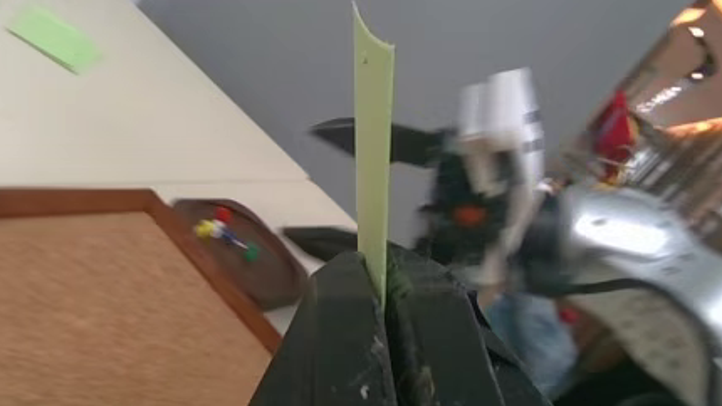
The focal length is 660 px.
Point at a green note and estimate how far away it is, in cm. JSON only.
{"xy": [36, 26], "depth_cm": 53.3}
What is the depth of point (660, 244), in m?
0.323
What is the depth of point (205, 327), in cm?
31.8
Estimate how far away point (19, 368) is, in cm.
22.9
